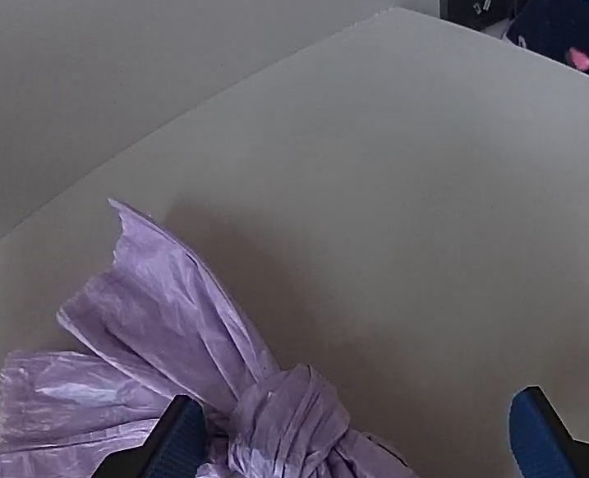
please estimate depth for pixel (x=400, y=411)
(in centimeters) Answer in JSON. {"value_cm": 12.9}
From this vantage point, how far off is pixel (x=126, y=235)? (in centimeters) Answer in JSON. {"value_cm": 17.1}
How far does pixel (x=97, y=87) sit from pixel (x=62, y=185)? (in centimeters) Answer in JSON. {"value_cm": 5.1}
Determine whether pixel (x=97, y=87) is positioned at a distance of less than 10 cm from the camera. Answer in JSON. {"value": false}
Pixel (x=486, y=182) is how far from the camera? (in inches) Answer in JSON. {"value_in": 7.1}
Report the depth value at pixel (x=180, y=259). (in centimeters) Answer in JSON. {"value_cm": 15.4}
